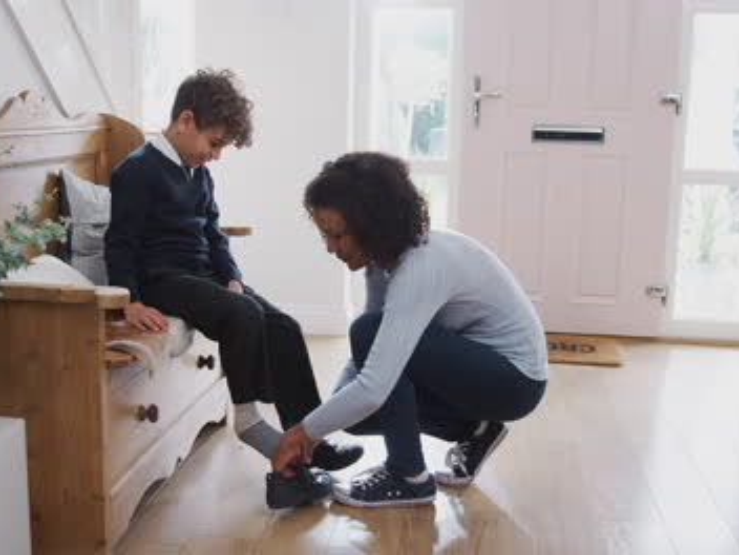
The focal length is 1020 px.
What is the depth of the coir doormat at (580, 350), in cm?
412.3
